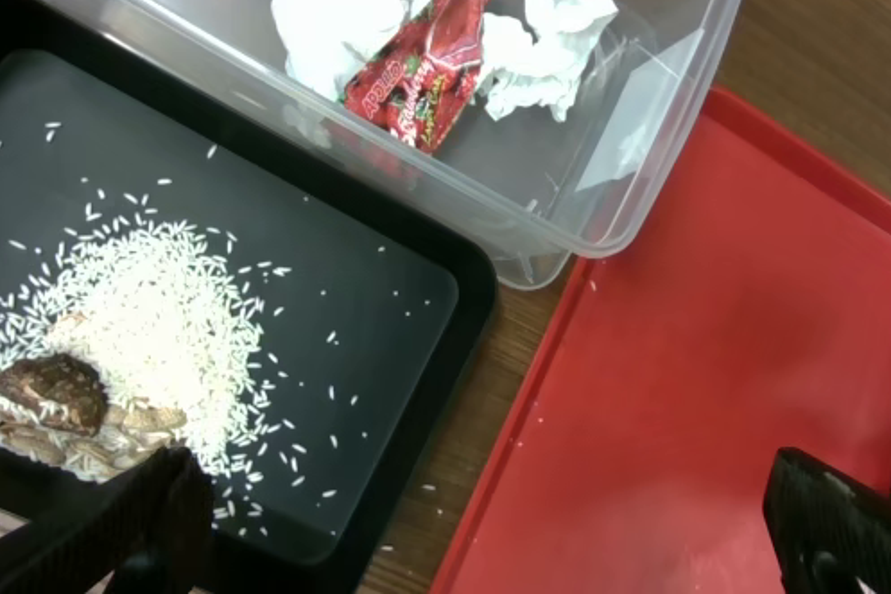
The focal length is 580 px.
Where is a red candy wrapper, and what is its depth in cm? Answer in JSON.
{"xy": [409, 92], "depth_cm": 29.8}
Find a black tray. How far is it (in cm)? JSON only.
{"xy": [389, 282], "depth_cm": 30.9}
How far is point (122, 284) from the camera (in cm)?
27.4
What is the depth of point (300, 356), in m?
0.292
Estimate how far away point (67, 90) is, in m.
0.276
